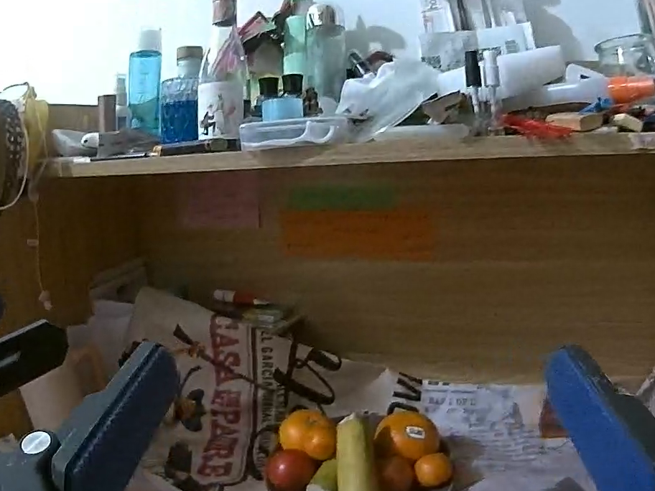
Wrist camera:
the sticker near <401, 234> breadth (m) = 0.06
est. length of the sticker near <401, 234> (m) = 0.20
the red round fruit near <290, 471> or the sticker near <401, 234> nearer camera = red round fruit
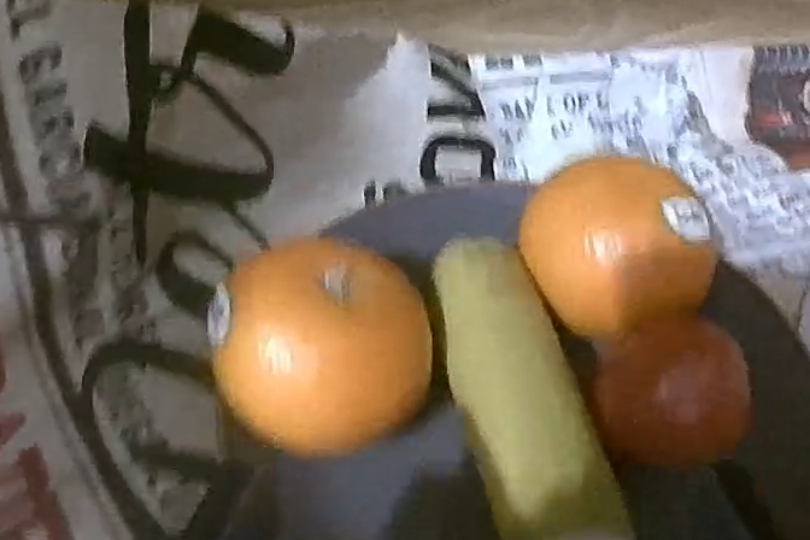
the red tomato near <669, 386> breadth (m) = 0.05
